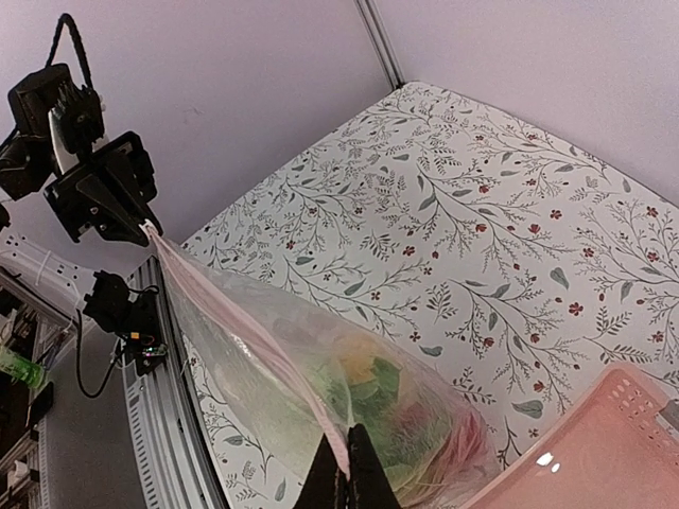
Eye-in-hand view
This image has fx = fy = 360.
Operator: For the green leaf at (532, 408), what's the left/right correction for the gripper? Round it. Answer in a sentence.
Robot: The lateral move that lines the hand up with the green leaf at (532, 408) is 0.19 m right.
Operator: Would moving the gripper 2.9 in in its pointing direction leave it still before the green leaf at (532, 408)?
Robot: Yes
